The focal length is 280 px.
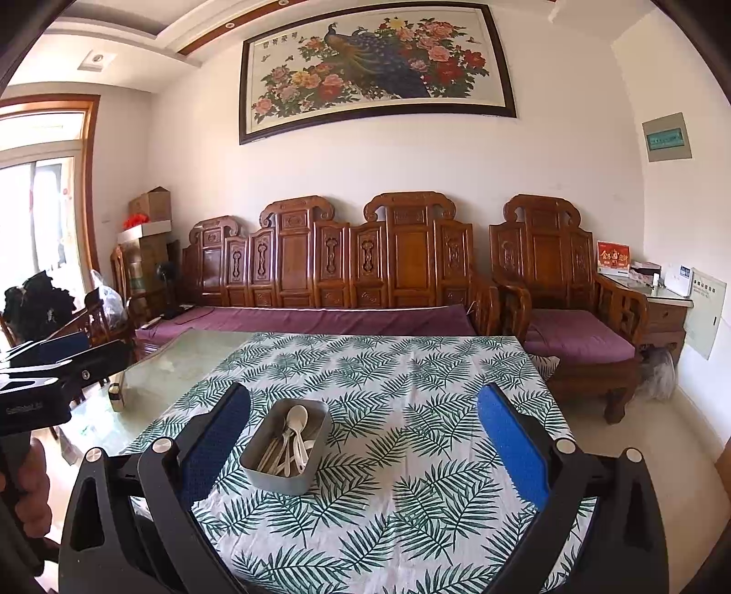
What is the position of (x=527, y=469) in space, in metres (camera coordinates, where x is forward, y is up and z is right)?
(0.069, -0.053, 0.053)

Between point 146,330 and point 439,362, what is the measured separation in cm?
172.9

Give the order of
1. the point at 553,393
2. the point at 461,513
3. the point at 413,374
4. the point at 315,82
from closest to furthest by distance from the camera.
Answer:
the point at 461,513, the point at 413,374, the point at 553,393, the point at 315,82

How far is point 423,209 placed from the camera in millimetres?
1494

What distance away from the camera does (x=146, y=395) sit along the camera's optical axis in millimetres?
636

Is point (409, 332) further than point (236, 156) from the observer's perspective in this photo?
No

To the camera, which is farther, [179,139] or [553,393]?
[179,139]

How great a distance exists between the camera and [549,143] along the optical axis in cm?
120.8

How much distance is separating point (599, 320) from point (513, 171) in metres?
0.97

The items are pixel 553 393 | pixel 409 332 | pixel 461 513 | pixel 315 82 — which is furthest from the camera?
pixel 315 82

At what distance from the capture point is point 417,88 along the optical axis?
1.27 metres

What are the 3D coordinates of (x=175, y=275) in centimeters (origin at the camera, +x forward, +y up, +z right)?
(179.5, 25.4, -144.2)

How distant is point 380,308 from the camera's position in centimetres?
159.7

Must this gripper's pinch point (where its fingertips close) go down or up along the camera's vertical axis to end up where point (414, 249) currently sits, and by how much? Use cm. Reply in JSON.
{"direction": "up", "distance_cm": 36.8}

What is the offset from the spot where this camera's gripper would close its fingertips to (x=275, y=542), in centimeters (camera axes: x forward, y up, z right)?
(16.4, -31.0, -13.2)

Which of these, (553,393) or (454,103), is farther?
(454,103)

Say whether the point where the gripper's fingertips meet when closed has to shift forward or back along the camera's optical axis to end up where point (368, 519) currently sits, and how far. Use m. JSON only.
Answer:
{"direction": "forward", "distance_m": 0.211}

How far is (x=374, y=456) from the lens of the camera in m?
0.47

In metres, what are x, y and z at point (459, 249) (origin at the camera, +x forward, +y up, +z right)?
(1.479, 0.329, 0.530)

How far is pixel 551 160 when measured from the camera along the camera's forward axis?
4.070 feet

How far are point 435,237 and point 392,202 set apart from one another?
313 millimetres

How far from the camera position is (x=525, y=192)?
1353 mm

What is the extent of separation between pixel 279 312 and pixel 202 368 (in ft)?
2.75

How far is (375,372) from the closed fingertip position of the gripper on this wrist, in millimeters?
646

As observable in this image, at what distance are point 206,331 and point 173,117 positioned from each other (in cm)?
212.7

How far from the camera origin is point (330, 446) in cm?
50.2

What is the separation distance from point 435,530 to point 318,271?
4.982 ft
